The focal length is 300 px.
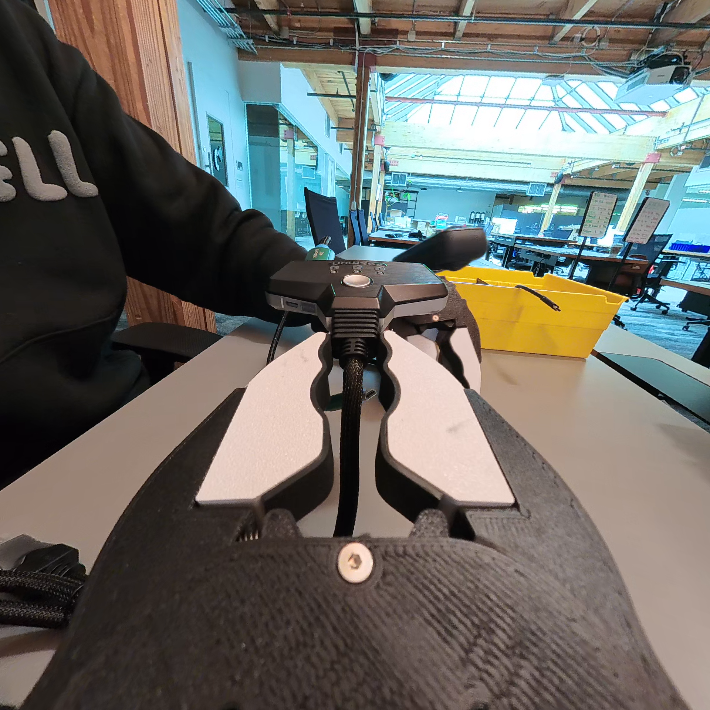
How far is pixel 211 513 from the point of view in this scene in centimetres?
6.1

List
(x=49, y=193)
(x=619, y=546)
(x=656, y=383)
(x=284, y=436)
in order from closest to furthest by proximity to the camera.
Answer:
(x=284, y=436) → (x=619, y=546) → (x=49, y=193) → (x=656, y=383)

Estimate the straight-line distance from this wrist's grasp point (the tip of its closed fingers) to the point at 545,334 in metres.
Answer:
0.426

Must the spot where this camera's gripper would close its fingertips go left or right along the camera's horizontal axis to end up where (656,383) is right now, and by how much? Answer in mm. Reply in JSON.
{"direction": "right", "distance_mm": 417}

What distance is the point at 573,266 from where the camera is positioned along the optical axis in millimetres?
2458

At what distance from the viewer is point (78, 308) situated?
0.292m

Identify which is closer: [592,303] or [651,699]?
[651,699]

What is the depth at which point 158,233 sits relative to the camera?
0.354 metres

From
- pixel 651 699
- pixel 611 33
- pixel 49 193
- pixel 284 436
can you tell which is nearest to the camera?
pixel 651 699

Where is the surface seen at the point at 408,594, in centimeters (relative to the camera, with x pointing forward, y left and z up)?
(4.6, -0.8, -3.7)

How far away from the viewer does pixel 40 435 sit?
0.865 ft

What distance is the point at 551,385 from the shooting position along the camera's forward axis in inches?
14.99

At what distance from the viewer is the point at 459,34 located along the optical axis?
383.6 cm

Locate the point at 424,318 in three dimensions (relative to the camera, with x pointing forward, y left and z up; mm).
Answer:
(296, -69, 36)

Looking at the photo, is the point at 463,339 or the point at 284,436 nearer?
the point at 284,436

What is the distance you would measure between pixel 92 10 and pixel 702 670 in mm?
1142

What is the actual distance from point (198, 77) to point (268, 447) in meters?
5.239

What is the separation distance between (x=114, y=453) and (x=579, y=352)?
0.592 metres

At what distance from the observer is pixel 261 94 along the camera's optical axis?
4522mm

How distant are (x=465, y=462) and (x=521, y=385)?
1.163 feet

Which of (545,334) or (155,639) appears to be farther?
(545,334)

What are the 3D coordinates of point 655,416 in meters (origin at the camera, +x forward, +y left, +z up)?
(0.334, -0.337, -0.069)

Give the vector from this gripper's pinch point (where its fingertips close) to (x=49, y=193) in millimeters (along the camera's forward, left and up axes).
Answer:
(122, 273, 136)

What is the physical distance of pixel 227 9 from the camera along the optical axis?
365.2 centimetres

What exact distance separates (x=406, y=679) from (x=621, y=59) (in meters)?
6.445

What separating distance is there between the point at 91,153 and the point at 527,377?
55.9cm

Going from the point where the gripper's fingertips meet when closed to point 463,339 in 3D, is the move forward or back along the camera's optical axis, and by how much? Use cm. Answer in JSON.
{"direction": "forward", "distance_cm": 15.8}
